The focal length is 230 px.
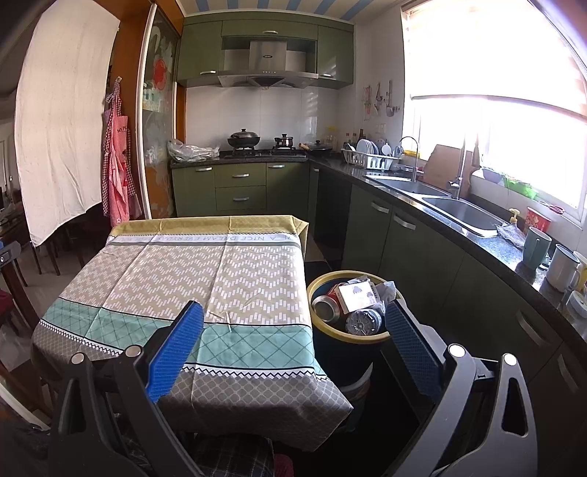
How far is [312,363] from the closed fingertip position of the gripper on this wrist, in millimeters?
201

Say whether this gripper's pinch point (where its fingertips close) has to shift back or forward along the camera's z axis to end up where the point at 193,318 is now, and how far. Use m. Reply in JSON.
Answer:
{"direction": "back", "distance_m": 0.029}

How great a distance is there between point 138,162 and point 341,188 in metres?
1.33

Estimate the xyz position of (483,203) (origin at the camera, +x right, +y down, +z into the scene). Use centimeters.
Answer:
(95.3, -19.4, 80.8)

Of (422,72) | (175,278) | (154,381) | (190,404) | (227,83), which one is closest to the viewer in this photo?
(154,381)

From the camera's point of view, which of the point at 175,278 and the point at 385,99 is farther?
the point at 385,99

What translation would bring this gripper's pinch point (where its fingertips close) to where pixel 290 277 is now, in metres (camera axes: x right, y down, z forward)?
(-0.005, 0.036, 0.330)

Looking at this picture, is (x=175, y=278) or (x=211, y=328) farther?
(x=175, y=278)

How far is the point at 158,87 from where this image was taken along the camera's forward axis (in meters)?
1.24

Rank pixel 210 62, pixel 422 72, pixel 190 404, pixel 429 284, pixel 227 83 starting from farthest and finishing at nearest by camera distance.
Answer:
1. pixel 227 83
2. pixel 210 62
3. pixel 422 72
4. pixel 429 284
5. pixel 190 404

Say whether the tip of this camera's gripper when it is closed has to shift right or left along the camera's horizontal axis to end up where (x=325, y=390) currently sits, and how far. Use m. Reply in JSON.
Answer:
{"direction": "right", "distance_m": 0.043}

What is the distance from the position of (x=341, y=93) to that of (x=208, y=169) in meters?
1.66

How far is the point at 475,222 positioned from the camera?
0.76 metres

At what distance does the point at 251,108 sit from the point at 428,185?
6.269 feet

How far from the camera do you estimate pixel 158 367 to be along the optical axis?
6.4 cm

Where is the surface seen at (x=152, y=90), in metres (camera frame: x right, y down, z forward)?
(-1.037, -1.133, 1.155)

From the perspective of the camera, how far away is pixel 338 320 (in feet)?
1.39

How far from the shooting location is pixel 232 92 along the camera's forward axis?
6.458 feet

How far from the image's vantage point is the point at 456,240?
52.1cm

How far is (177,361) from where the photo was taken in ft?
0.26

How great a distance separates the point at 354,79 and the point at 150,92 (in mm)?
1866

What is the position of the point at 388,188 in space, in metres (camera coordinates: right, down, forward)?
(0.438, -0.244, 0.942)

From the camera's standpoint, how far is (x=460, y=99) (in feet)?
2.87

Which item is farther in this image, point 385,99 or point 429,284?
point 385,99

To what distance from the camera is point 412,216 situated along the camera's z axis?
2.370ft

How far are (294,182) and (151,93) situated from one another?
147.1 centimetres

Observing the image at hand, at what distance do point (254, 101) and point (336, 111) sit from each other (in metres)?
0.93
